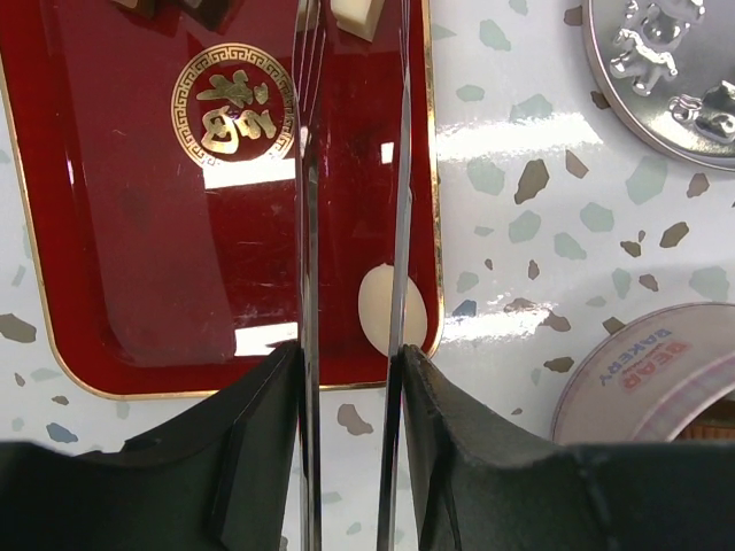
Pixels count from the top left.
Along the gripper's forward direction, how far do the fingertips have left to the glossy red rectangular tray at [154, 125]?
97 mm
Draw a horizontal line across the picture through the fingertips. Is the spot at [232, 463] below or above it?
below
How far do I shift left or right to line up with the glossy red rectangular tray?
left by 86 mm
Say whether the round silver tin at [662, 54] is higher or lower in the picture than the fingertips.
higher
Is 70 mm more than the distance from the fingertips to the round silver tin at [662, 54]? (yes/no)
no
